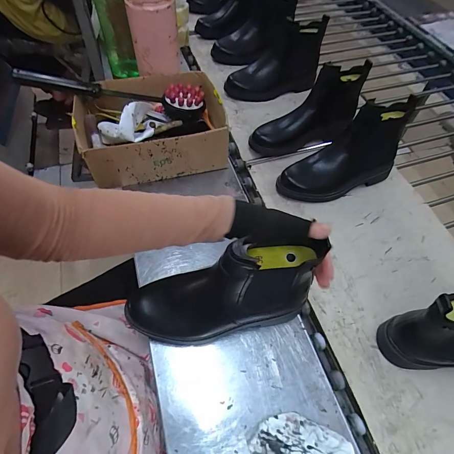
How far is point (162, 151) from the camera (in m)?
0.581
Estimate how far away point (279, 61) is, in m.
0.750
